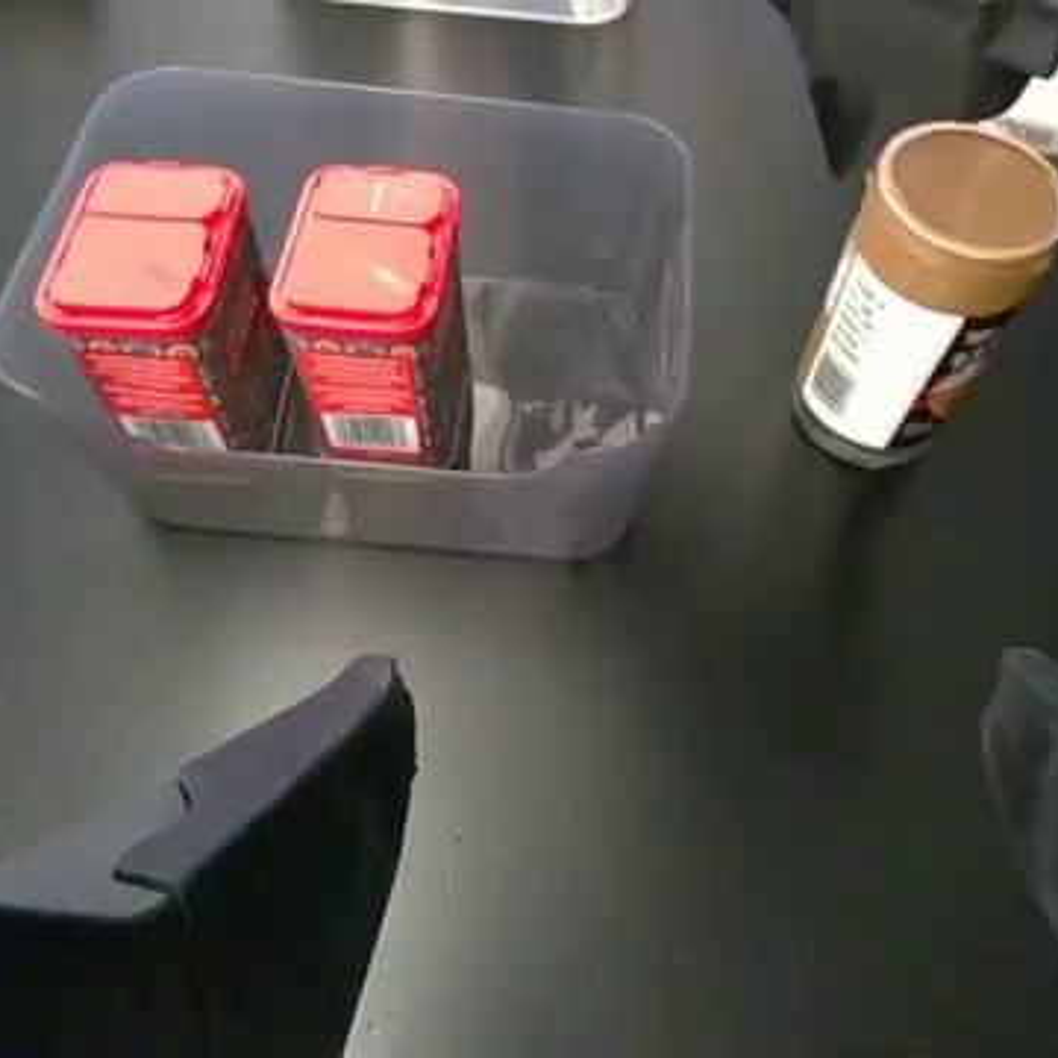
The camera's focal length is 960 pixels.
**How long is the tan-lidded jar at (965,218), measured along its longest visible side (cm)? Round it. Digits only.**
12

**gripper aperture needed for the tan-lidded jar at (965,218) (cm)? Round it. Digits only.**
5

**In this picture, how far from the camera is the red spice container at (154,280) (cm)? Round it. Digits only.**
27

